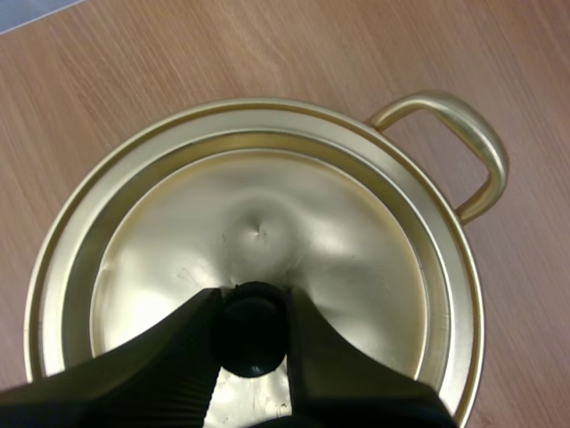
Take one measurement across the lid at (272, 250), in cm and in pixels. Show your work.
True size ≈ 15.8 cm
Endpoints: (52, 229), (475, 271)
Apparent size = √((475 - 52)² + (271 - 229)²) = 425 px
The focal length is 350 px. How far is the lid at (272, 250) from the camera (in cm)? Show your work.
Distance = focal length · true size / apparent size = 350 · 15.8 / 425 = 13.0 cm
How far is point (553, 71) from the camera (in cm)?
21.6
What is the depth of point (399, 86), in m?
0.21
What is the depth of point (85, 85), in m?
0.21
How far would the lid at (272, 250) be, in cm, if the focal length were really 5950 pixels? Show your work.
Distance = focal length · true size / apparent size = 5950 · 15.8 / 425 = 221.2 cm
